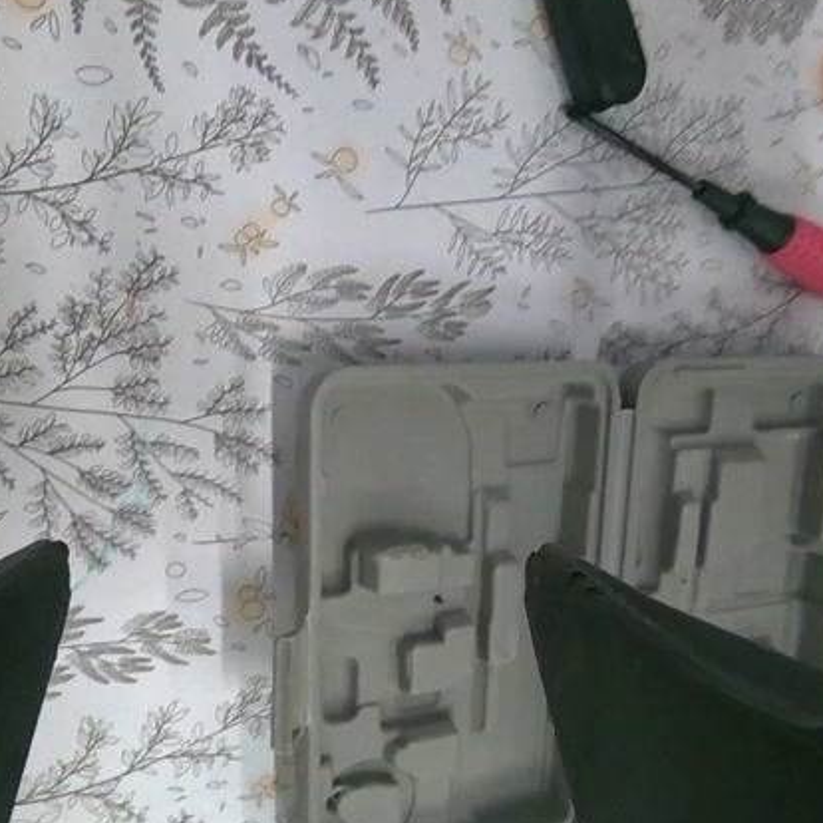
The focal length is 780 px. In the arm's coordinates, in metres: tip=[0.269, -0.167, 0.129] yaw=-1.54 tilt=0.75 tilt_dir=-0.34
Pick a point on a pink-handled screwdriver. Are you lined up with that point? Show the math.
Pink-handled screwdriver: pixel (818, 259)
Spot straight below the gripper: (185, 452)
Error right in the image ~ 0.249 m
Error up in the image ~ 0.067 m
Image right, in the arm's axes = (cos(yaw), sin(yaw)) = (cos(-1.54), sin(-1.54)) = (0.031, -1.000)
Image up, in the arm's axes = (-sin(yaw), cos(yaw)) = (1.000, 0.031)
Move = error right * image right + error up * image up = 0.249 * (0.031, -1.000) + 0.067 * (1.000, 0.031) = (0.075, -0.247) m
Goal = tip + move = (0.269, -0.167) + (0.075, -0.247) = (0.344, -0.414) m
Distance to move = sqrt(0.075**2 + (-0.247)**2) = 0.258 m
Lined up (within 0.02 m)? 0.258 >= 0.02, so no
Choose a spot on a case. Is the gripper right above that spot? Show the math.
Case: pixel (708, 480)
Spot straight below the gripper: (185, 452)
Error right in the image ~ 0.208 m
Error up in the image ~ -0.020 m
Image right, in the arm's axes = (cos(yaw), sin(yaw)) = (cos(-1.54), sin(-1.54)) = (0.031, -1.000)
Image up, in the arm's axes = (-sin(yaw), cos(yaw)) = (1.000, 0.031)
Move = error right * image right + error up * image up = 0.208 * (0.031, -1.000) + (-0.020) * (1.000, 0.031) = (-0.014, -0.209) m
Goal = tip + move = (0.269, -0.167) + (-0.014, -0.209) = (0.255, -0.376) m
Distance to move = sqrt((-0.014)**2 + (-0.209)**2) = 0.209 m
Lined up (within 0.02 m)? 0.209 >= 0.02, so no
